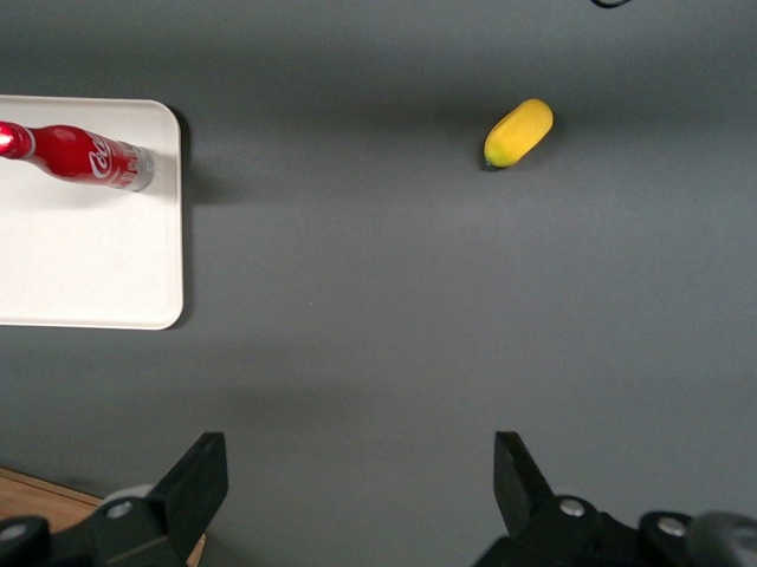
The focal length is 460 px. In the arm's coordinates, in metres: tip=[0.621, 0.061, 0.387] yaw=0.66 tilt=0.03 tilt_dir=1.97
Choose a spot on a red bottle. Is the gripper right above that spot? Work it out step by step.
Red bottle: at (69, 152)
Going straight down, the gripper lands at: (375, 294)
Error right in the picture ≈ -0.270 m
Error up in the picture ≈ 0.149 m
Picture right, in the arm's axes = (cos(yaw), sin(yaw)) = (cos(0.66), sin(0.66)) = (0.790, 0.613)
Picture up, in the arm's axes = (-sin(yaw), cos(yaw)) = (-0.613, 0.790)
Move = error right * picture right + error up * picture up = -0.270 * (0.790, 0.613) + 0.149 * (-0.613, 0.790) = (-0.305, -0.048) m
Target = tip + move = (0.621, 0.061) + (-0.305, -0.048) = (0.316, 0.013) m
Length of the move = sqrt((-0.305)^2 + (-0.048)^2) = 0.309 m
Lined up (within 0.02 m)? 0.309 >= 0.02, so no
